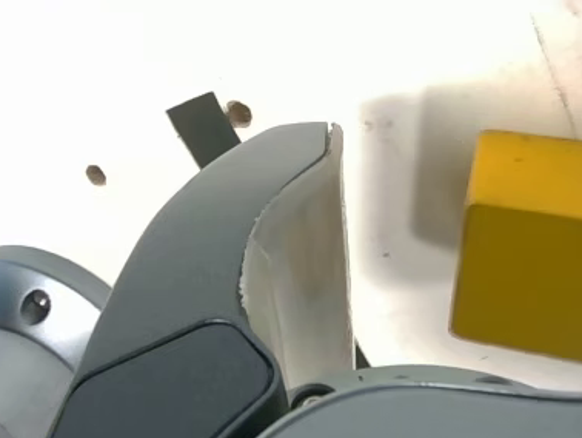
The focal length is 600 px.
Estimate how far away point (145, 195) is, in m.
0.21
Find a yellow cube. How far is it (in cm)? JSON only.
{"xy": [561, 222], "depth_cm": 12.9}
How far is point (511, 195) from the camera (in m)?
0.14
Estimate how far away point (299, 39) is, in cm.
16.7
